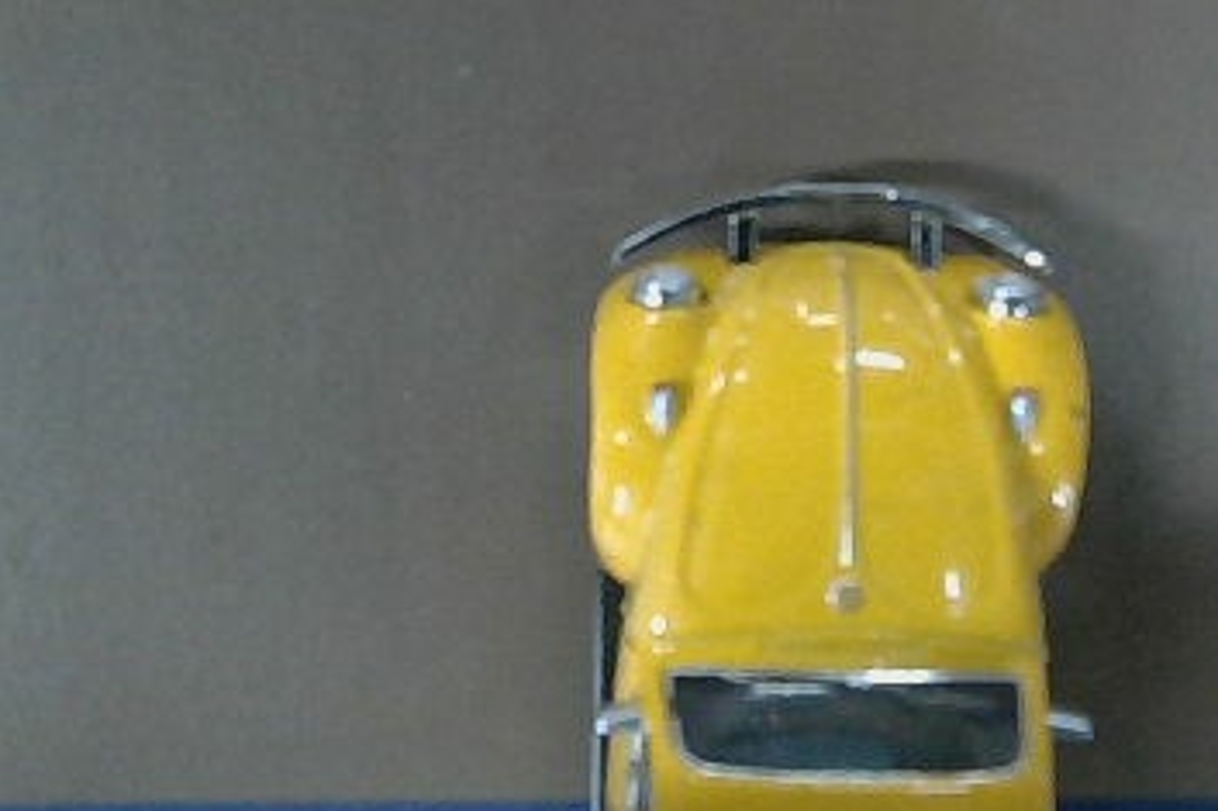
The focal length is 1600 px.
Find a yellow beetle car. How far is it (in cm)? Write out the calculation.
Pixel: (840, 398)
Opposite edges: (605, 671), (1043, 671)
Span in the image = 1043 − 605 = 438 px
Physical span ≈ 3.9 cm
Distance = focal length × physical span / span in the image = 1600 × 3.9 / 438 = 14.2 cm
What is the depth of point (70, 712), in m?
0.18
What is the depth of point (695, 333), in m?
0.15
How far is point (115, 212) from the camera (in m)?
0.17
